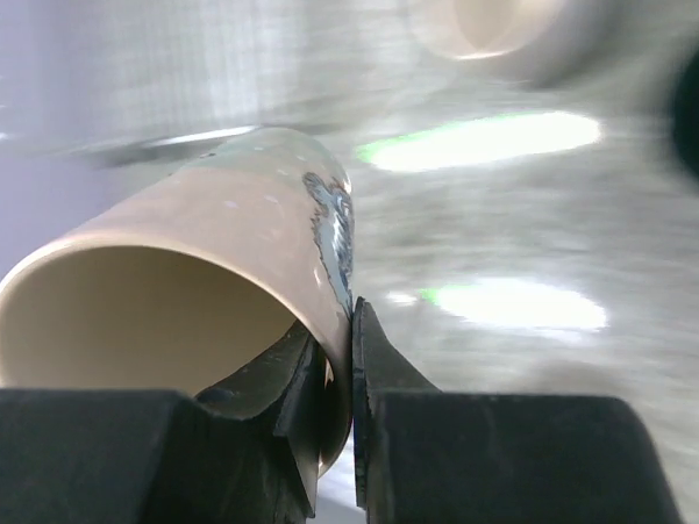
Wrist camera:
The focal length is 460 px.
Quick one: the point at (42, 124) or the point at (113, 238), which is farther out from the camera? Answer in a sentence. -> As for the point at (113, 238) and the point at (42, 124), the farther away is the point at (42, 124).
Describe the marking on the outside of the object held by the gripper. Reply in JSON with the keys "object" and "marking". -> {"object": "cup", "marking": "a blue-grey printed design with small pale spots around it"}
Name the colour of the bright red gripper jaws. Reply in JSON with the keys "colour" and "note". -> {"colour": "black", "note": "The gripper jaws are black or dark grey, not bright red."}
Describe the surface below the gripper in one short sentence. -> It is a shiny, greyish surface with bright light reflections on it.
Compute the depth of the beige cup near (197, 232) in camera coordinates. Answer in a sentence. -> The distance between the lens and the beige cup near (197, 232) is 10.0 cm.
